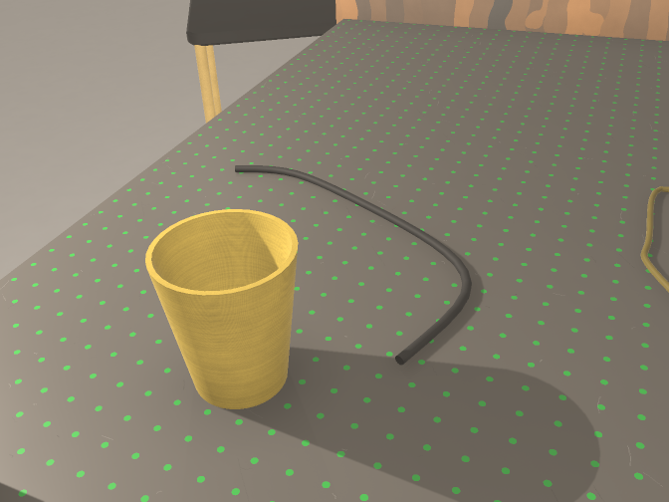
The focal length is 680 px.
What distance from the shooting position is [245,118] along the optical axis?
0.696 metres

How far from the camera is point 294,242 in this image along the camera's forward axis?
341mm

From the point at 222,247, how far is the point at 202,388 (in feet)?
0.256

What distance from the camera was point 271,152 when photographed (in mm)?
626

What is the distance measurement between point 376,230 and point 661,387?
0.721 ft

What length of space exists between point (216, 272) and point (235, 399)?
0.072 m

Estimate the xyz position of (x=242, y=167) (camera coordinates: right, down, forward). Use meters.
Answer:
(-0.081, -0.073, 0.592)

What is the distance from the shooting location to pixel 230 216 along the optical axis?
0.370 metres

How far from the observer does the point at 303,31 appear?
1609mm

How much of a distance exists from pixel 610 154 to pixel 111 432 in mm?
470

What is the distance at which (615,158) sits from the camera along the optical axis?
1.943ft

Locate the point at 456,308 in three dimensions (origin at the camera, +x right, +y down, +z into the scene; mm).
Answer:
(75, 36, 423)

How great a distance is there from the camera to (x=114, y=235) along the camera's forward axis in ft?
1.696

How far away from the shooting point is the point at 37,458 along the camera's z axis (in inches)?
13.48

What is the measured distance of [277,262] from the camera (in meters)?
0.369

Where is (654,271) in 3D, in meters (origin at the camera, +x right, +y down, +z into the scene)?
(0.210, 0.013, 0.451)
